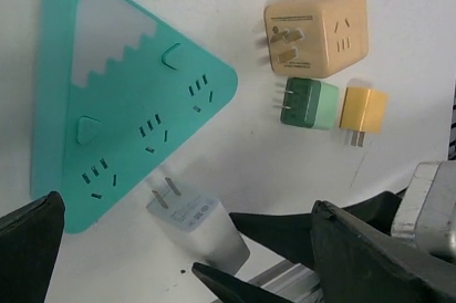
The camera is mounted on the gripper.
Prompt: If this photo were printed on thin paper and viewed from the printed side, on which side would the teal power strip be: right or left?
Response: left

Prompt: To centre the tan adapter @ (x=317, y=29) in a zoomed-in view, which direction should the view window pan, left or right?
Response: right

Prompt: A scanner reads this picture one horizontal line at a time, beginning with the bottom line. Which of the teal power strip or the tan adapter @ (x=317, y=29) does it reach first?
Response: the teal power strip

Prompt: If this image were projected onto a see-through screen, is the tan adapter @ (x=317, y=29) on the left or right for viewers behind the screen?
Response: left

